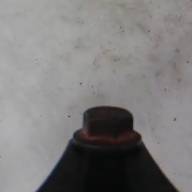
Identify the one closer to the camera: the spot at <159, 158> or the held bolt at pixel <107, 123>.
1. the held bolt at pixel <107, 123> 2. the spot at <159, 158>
1

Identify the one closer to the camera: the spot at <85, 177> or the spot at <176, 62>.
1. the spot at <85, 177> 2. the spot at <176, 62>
1

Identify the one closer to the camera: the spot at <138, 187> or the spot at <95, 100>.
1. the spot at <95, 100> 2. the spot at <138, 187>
2

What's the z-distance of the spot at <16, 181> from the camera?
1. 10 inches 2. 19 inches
1

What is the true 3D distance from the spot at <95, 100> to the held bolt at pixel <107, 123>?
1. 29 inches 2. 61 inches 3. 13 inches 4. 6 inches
4

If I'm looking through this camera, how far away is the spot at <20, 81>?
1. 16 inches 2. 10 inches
2

